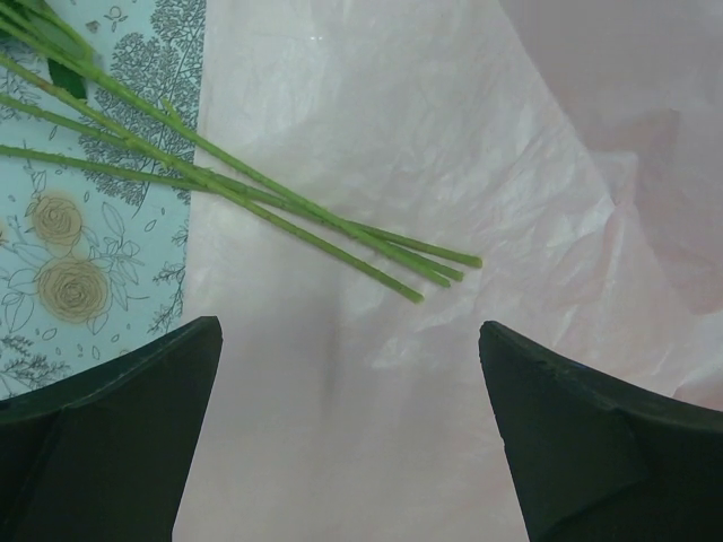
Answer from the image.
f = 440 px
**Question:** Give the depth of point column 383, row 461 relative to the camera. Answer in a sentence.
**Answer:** The depth at point column 383, row 461 is 301 millimeters.

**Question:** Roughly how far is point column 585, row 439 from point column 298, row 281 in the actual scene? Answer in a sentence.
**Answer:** The real-world distance between point column 585, row 439 and point column 298, row 281 is approximately 201 millimeters.

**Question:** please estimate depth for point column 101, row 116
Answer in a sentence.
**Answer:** The range from the camera to point column 101, row 116 is 231 millimeters.

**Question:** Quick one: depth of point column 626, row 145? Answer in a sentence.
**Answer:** Seen from the camera, point column 626, row 145 lies at a depth of 279 millimeters.

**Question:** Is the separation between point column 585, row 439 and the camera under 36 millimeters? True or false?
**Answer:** False.

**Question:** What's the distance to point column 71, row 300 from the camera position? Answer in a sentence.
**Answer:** The range from the camera to point column 71, row 300 is 257 millimeters.

